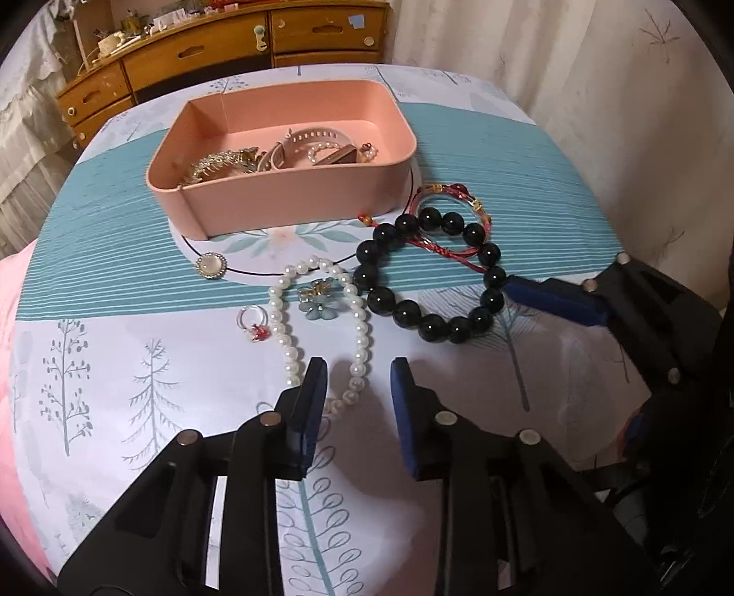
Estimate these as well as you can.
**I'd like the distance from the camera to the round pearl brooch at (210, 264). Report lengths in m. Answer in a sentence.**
Seen from the camera, the round pearl brooch at (210, 264) lies at a depth of 0.164 meters.

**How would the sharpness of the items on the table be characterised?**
Reasonably clear, slightly soft

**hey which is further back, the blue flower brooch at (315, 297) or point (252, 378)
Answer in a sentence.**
Seen from the camera, of the blue flower brooch at (315, 297) and point (252, 378) the further one is the blue flower brooch at (315, 297).

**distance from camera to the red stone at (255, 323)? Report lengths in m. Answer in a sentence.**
As far as I can tell, the red stone at (255, 323) is 0.155 meters from the camera.

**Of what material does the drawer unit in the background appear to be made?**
Wood

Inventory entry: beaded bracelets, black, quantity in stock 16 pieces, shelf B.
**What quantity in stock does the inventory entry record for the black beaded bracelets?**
16 pieces

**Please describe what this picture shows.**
Black gripper jaws are positioned above a patterned tablecloth on which several pieces of jewellery lie beside a pink container holding more accessories.

